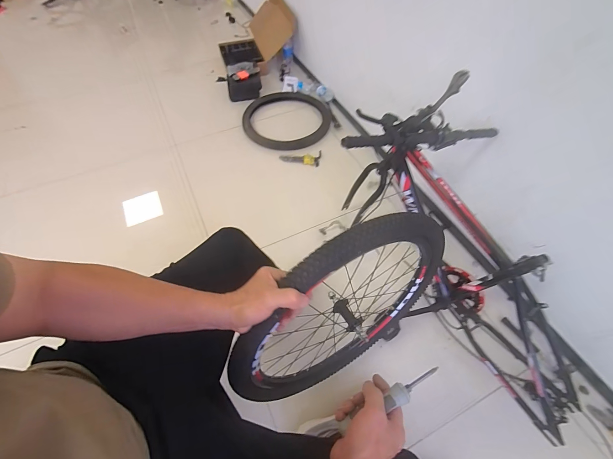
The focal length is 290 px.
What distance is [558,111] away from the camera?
771mm

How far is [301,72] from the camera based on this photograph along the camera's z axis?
186.6 centimetres

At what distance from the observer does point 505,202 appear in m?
0.967

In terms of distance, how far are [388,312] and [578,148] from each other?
0.674 metres

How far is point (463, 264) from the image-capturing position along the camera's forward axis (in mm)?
1112

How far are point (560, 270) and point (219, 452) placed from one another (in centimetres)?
101.0

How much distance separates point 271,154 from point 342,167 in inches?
15.12

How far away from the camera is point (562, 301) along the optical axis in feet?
2.842

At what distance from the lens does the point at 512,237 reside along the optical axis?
3.180 feet

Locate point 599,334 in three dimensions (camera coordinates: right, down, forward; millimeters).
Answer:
(809, 290, 804)

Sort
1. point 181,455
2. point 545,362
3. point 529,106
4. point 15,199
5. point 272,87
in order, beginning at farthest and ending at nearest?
point 272,87 → point 15,199 → point 545,362 → point 529,106 → point 181,455

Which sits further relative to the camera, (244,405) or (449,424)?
(449,424)

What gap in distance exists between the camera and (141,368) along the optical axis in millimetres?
463

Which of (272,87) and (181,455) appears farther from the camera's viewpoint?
(272,87)

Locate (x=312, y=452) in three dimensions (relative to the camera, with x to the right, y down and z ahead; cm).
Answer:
(0.9, 32.3, 42.3)

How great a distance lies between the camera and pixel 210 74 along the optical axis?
196.5 centimetres

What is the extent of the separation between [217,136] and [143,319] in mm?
1380

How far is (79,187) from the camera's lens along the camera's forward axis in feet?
4.764

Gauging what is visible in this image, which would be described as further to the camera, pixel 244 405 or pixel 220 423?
pixel 244 405

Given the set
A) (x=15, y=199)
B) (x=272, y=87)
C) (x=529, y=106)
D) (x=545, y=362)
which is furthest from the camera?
(x=272, y=87)

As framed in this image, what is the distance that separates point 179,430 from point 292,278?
11.08 inches

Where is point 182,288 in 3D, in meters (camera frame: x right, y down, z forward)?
(-0.175, 0.083, 0.413)

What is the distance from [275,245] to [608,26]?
1.098 meters
